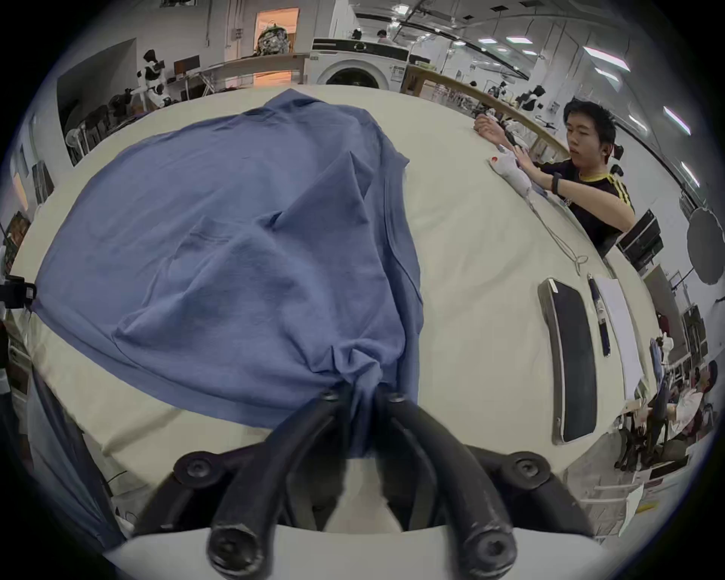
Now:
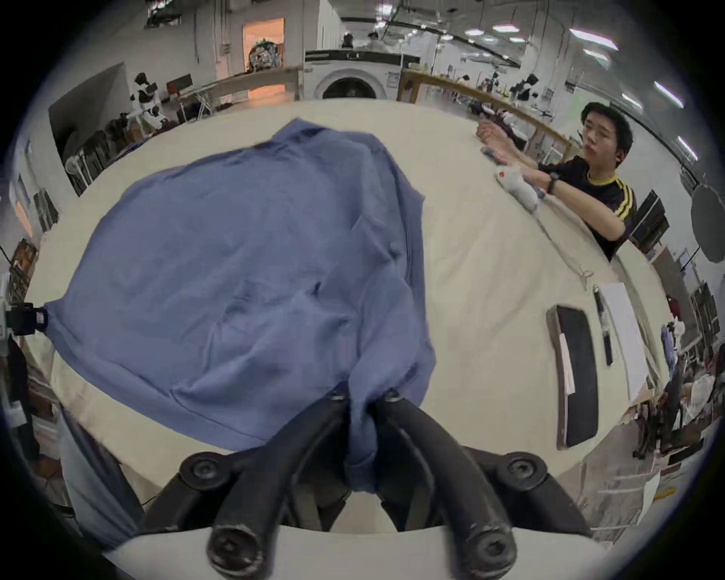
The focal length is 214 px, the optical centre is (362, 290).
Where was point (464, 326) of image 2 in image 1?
[443, 284]
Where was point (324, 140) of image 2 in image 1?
[315, 110]
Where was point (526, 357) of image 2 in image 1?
[516, 330]
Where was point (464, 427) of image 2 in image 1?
[440, 404]
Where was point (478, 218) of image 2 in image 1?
[465, 189]
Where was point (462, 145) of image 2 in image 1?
[457, 132]
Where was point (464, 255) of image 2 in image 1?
[447, 217]
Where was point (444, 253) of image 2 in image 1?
[425, 212]
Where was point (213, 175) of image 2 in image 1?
[201, 138]
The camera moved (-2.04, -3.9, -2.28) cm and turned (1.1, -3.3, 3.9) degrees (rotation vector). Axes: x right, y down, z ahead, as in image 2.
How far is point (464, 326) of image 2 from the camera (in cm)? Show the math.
Match in image 1: (443, 284)
Lens distortion: too large to triangulate
Depth by eye: about 18.0 cm
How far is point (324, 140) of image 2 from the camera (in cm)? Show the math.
Match in image 1: (315, 110)
Lens distortion: too large to triangulate
Depth by eye: about 30.7 cm
